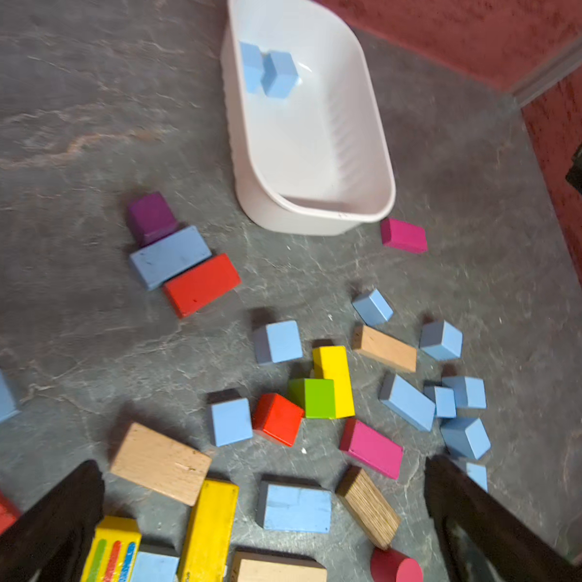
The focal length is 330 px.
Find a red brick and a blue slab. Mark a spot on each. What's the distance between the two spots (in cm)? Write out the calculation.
Red brick: at (201, 283), depth: about 27.5 cm
Blue slab: at (169, 256), depth: about 26.8 cm
Difference across the image: about 3.3 cm
Depth difference = 27.5 - 26.8 = 0.7 cm
Straight-line distance = sqrt(difference across the image^2 + depth difference^2) = sqrt(3.3^2 + 0.7^2) = 3.4 cm
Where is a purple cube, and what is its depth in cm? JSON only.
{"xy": [150, 218], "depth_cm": 25.5}
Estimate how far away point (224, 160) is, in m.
0.335
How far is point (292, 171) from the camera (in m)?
0.369
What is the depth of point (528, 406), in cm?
44.1
